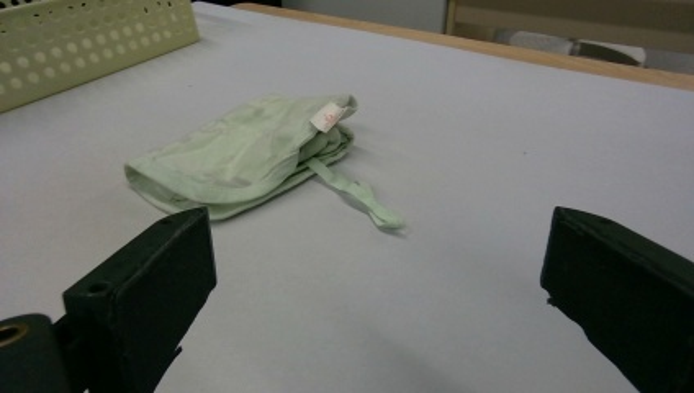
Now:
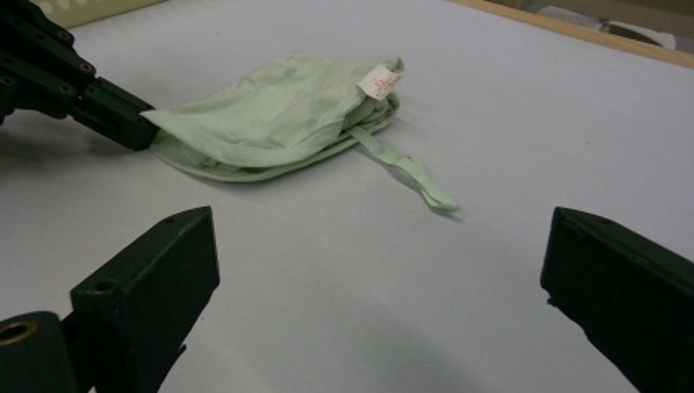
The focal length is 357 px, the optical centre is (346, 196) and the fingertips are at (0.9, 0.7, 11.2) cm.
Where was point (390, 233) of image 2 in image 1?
[339, 253]
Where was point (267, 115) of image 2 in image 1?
[236, 153]
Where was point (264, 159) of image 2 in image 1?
[231, 196]
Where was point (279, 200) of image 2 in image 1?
[242, 232]
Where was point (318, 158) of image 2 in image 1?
[279, 190]
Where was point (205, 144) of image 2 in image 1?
[180, 186]
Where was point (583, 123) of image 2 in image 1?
[527, 138]
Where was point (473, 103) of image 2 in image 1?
[426, 129]
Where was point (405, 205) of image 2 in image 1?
[354, 227]
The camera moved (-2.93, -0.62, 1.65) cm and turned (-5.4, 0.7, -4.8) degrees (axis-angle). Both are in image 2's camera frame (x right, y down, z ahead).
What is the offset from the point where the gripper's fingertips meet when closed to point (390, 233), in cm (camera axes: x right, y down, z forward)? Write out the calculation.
Same point in image 1: (339, 253)
Lens distortion: small
With the camera's turn undone = (339, 253) rotated by (5.4, -0.7, 4.8) degrees = (331, 218)
Shift in x = 331 - 390 = -59 px
Pixels from centre = 331 - 346 = -15 px
Depth = (focal length * move right - pixels from centre * move ahead) / shift = (357 * (-2.93) - (-15) * 1.65) / (-59) = (-1046.01 - (-24.75)) / (-59) = -1021.26 / (-59) = 17.3 cm
Right of the camera = (x - centre x) * depth / focal length = (390 - 346) * 17.3 / 357 = 2.1 cm
Down from the camera = (y - centre y) * depth / focal length = (233 - 196) * 17.3 / 357 = 1.8 cm
Offset = (right, down, depth) - fingertips = (2.1, 1.8, 17.3) - (0.9, 0.7, 11.2) = (1.2, 1.1, 6.1) cm
Between the fingers? no
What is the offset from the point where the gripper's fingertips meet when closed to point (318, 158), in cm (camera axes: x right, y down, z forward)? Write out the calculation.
Same point in image 1: (279, 190)
Lens distortion: small
With the camera's turn undone = (279, 190) rotated by (5.4, -0.7, 4.8) degrees = (276, 150)
Shift in x = 276 - 318 = -42 px
Pixels from centre = 276 - 346 = -70 px
Depth = (focal length * move right - pixels from centre * move ahead) / shift = (357 * (-2.93) - (-70) * 1.65) / (-42) = (-1046.01 - (-115.5)) / (-42) = -930.51 / (-42) = 22.2 cm
Right of the camera = (x - centre x) * depth / focal length = (318 - 346) * 22.2 / 357 = -1.7 cm
Down from the camera = (y - centre y) * depth / focal length = (158 - 196) * 22.2 / 357 = -2.4 cm
Offset = (right, down, depth) - fingertips = (-1.7, -2.4, 22.2) - (0.9, 0.7, 11.2) = (-2.6, -3.1, 11.0) cm
Between the fingers? no
